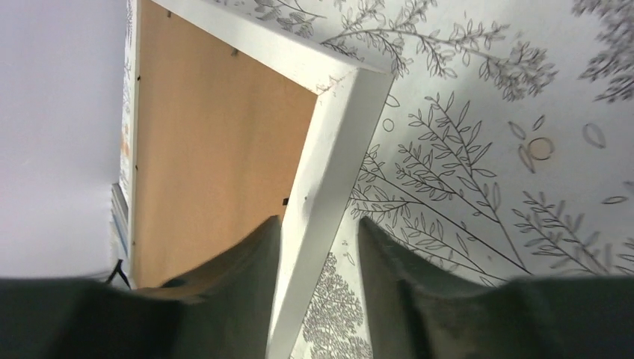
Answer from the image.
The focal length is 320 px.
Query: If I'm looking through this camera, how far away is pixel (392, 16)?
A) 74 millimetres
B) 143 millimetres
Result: B
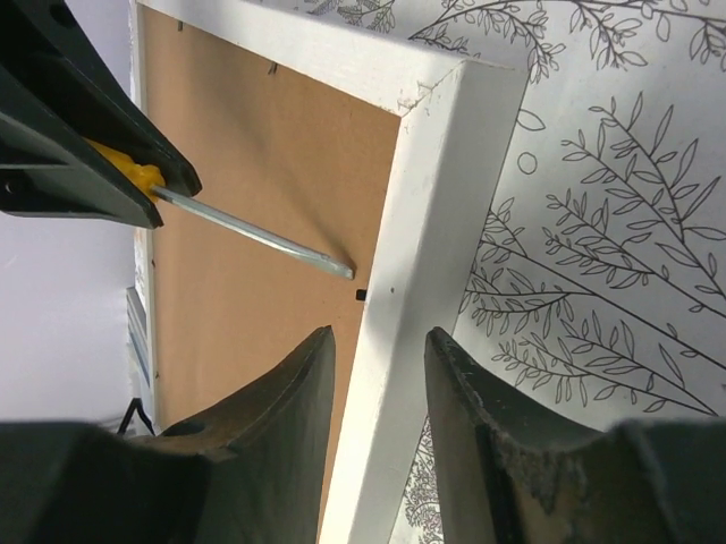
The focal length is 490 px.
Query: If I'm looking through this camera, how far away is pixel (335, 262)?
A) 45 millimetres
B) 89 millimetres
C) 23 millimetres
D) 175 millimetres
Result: D
